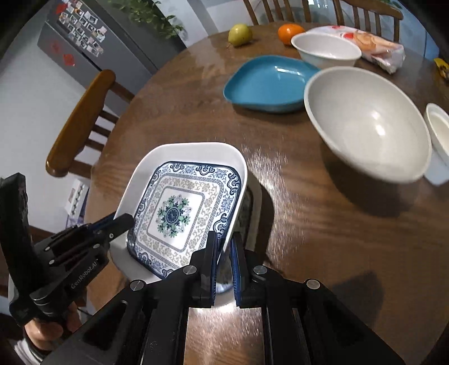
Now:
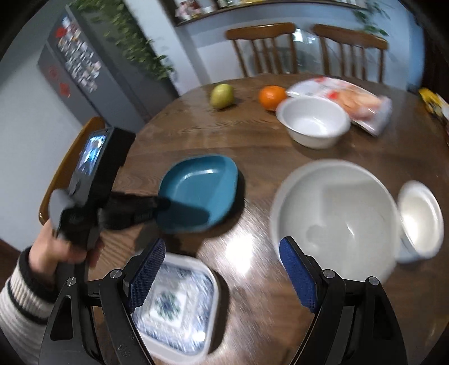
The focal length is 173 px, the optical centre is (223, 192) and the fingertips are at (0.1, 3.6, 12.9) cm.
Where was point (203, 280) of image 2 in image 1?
[229, 178]
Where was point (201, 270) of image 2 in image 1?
[229, 164]
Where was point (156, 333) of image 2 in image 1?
[150, 258]
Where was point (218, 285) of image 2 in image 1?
[248, 183]
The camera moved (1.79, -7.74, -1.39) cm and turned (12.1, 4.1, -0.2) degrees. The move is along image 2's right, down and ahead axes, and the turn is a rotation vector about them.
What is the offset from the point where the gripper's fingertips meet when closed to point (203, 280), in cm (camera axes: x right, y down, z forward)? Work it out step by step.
Same point in image 1: (229, 178)
Lens distortion: too large to triangulate
Estimated depth: about 19.8 cm
Right of the camera: about -2.4 cm
Down from the camera: about 11.2 cm
From the fingertips = (right, down, depth) - fingertips = (-2.4, 11.2, 19.8) - (0.1, 3.6, 12.9) = (-2.5, 7.6, 6.9) cm
Is that point where the fingertips would close? no
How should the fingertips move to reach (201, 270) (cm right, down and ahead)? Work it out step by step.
Same point in image 1: (229, 164)
Lens distortion: too large to triangulate
Estimated depth: about 19.9 cm
Right of the camera: about -2.7 cm
Down from the camera: about 9.7 cm
From the fingertips = (right, down, depth) - fingertips = (-2.7, 9.7, 19.9) - (0.1, 3.6, 12.9) = (-2.8, 6.1, 7.0) cm
Is that point where the fingertips would close? no
